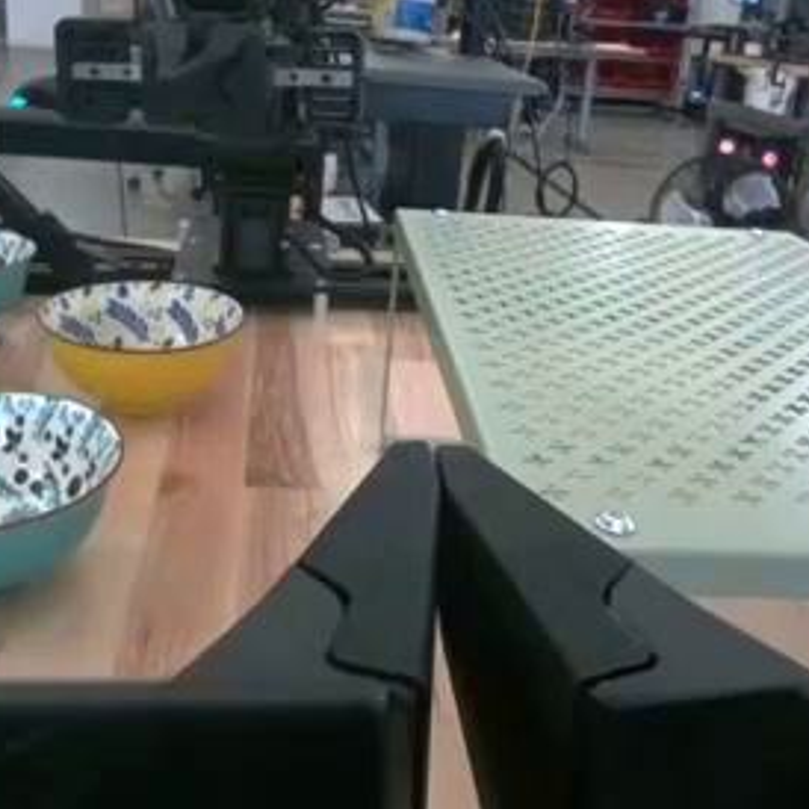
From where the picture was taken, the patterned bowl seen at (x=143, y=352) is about fifty-four centimetres away.
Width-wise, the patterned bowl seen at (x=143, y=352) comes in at ten centimetres.
